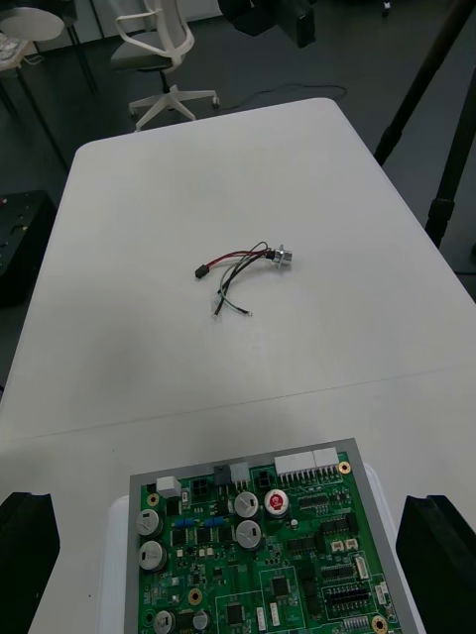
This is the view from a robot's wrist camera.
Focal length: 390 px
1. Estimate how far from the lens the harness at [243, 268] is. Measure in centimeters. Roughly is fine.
68 cm
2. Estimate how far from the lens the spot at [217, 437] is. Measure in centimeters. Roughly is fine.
50 cm
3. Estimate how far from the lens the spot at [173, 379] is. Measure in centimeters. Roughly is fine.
56 cm
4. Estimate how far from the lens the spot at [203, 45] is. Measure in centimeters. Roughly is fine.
375 cm
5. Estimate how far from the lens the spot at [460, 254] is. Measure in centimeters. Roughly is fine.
175 cm
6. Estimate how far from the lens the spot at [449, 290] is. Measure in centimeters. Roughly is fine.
59 cm
